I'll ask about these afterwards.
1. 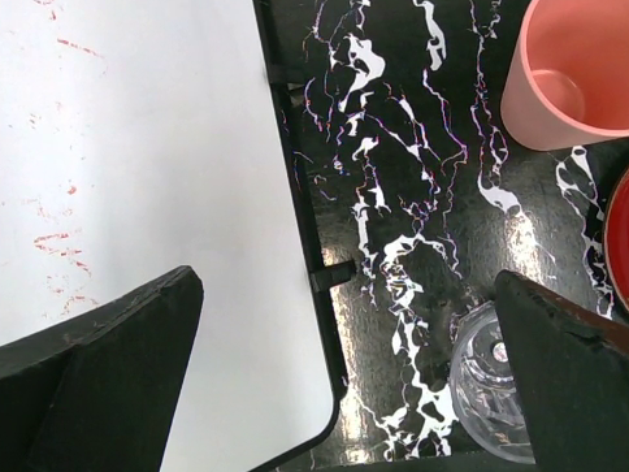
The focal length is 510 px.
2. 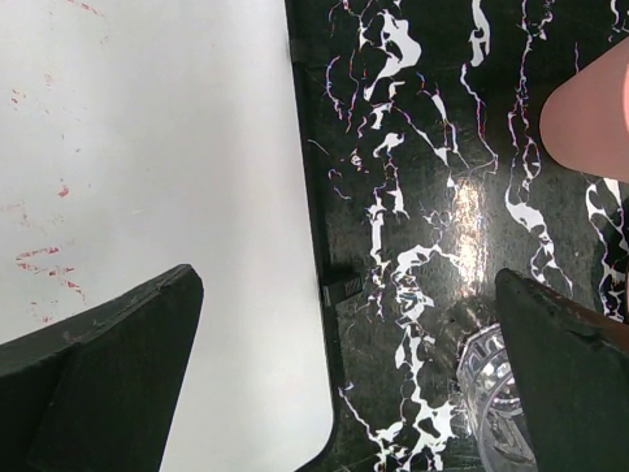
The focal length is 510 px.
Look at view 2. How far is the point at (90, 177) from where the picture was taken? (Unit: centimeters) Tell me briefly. About 21.8 cm.
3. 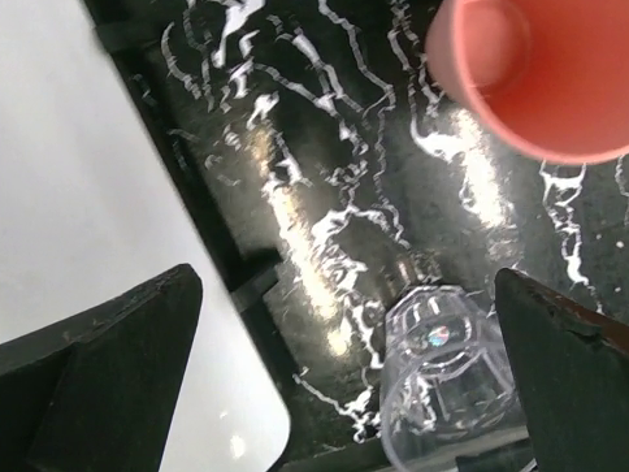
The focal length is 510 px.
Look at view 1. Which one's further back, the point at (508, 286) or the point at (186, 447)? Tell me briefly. The point at (186, 447) is the farther one.
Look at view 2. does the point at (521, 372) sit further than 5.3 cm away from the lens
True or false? True
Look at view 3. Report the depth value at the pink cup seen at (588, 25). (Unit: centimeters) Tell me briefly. Its depth is about 20.3 cm.
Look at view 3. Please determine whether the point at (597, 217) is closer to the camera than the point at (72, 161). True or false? False
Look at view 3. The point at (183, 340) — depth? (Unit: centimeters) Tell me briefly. Approximately 14.0 cm.
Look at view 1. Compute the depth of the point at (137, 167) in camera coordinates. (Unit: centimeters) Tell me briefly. Roughly 28.8 cm from the viewpoint.
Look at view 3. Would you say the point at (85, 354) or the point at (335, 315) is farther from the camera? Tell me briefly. The point at (335, 315), I'd say.
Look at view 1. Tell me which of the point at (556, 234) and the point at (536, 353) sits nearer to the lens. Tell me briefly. Should be the point at (536, 353).
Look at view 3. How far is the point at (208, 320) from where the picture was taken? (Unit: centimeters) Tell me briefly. Roughly 27.8 cm from the viewpoint.
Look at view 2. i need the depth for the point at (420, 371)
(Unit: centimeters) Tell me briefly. Approximately 34.5 cm.
